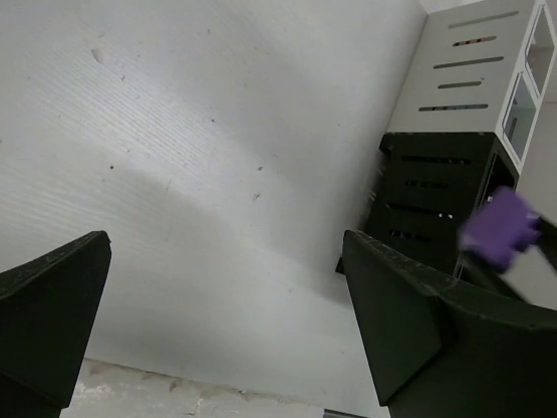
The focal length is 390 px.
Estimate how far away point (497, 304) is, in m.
0.08
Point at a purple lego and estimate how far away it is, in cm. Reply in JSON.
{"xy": [500, 230], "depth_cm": 19.4}
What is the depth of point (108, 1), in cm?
27.3
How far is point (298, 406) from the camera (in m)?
0.46
